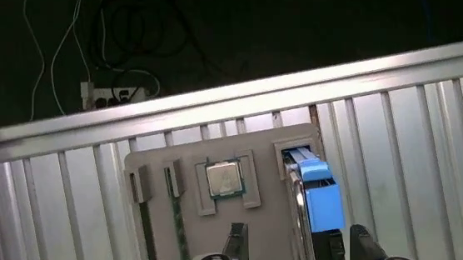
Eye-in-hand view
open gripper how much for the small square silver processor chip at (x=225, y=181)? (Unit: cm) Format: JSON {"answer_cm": 3.2}
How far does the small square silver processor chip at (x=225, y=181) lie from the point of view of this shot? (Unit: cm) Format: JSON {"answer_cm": 33.6}
